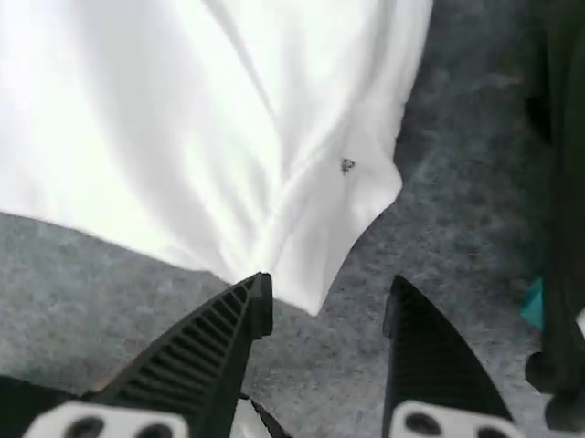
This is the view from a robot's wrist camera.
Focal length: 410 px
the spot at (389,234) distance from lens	166 mm
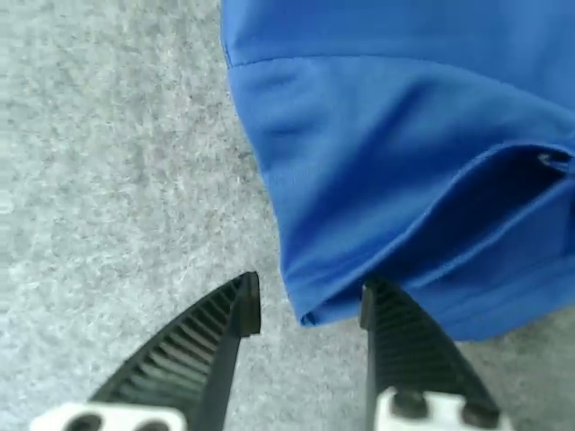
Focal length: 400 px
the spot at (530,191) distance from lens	141 mm
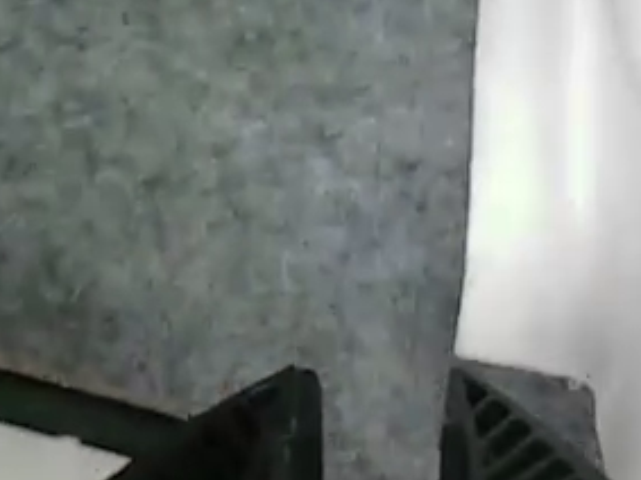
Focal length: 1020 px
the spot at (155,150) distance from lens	142 mm
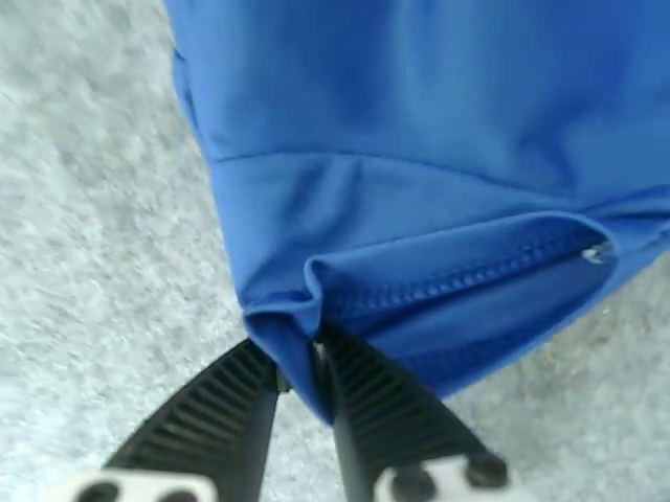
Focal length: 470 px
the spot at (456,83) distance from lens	147 mm
